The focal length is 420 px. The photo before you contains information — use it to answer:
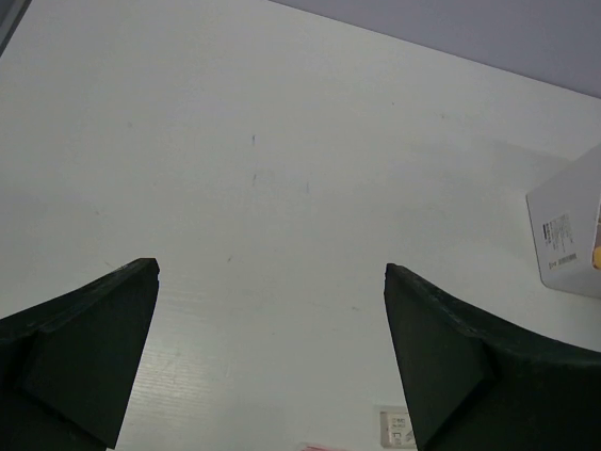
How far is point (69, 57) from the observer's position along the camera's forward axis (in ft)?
1.573

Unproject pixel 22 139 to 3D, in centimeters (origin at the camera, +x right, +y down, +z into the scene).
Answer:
(-28.9, -9.0, 42.1)

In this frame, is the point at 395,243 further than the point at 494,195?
No

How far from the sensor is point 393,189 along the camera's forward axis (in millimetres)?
534

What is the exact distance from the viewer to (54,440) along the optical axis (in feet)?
0.276

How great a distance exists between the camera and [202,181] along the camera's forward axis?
1.508 feet

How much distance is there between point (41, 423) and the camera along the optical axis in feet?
0.259

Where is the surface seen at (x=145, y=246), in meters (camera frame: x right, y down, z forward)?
(-0.154, 0.021, 0.410)

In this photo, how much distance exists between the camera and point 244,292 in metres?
0.420

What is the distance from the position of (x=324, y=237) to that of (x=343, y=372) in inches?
5.74

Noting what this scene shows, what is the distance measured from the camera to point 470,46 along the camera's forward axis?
26.82 inches

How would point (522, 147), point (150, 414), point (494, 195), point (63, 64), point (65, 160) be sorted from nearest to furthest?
point (150, 414)
point (65, 160)
point (63, 64)
point (494, 195)
point (522, 147)

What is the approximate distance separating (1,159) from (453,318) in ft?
1.525

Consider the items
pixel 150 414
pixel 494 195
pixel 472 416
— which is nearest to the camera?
pixel 472 416

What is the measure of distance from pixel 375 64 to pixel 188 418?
53.3 cm

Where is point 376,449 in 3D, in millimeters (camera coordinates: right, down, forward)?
(71, 210, 393)

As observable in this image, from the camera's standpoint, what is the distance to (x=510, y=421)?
2.62 inches

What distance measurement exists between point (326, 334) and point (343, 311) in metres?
0.032

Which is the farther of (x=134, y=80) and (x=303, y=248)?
(x=134, y=80)

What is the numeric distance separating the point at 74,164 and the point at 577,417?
0.467 metres

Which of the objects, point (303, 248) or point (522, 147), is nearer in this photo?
point (303, 248)

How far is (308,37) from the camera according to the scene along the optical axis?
2.008 ft

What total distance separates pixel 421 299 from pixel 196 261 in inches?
13.33
